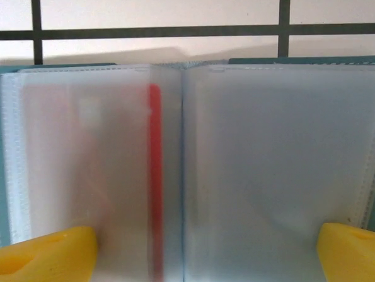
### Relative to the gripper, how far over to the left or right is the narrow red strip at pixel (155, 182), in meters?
0.019 meters left

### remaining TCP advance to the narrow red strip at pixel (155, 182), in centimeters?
0.6 centimeters

